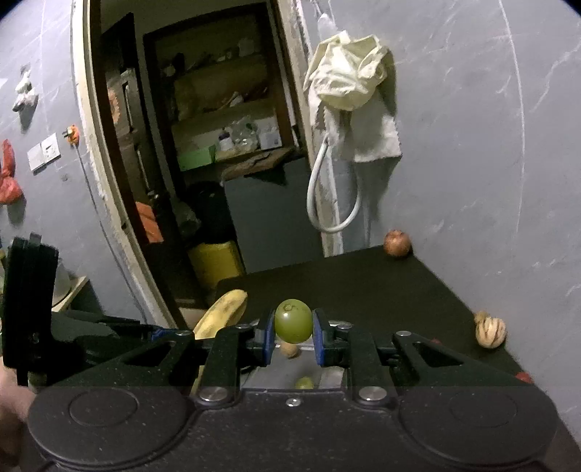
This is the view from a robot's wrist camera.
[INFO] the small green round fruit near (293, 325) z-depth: 0.14 metres
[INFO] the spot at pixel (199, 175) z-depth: 1.96 metres
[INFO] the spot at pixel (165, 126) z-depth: 1.71 metres
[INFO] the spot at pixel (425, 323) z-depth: 0.42 metres
